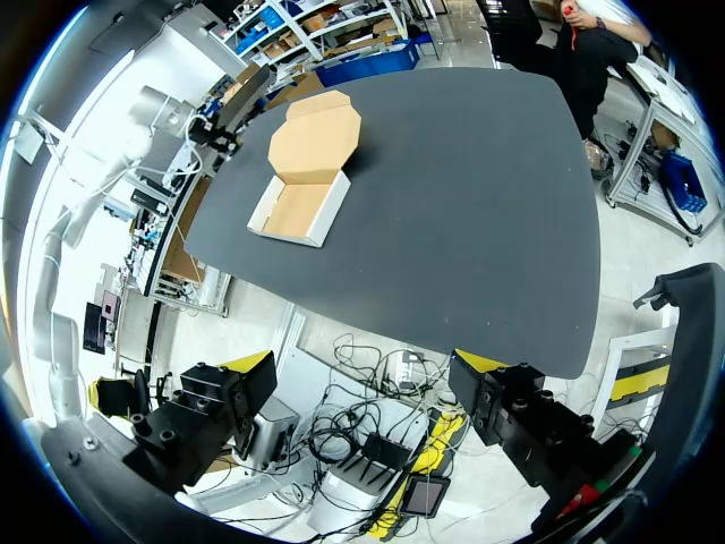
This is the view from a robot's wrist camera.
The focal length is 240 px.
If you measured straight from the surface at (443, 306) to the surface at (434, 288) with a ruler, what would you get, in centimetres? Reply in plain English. A string stretched from the surface at (443, 306) to the surface at (434, 288) would measure 2.8 centimetres.
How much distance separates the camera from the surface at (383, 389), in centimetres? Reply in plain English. The camera is separated from the surface at (383, 389) by 97.6 centimetres.
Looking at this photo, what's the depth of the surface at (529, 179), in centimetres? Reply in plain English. The surface at (529, 179) lies at roughly 28.7 centimetres from the camera.
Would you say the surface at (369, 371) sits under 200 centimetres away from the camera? Yes.
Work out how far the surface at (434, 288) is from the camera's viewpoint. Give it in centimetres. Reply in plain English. The distance between the lens and the surface at (434, 288) is 30.9 centimetres.
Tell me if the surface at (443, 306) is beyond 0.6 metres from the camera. No.
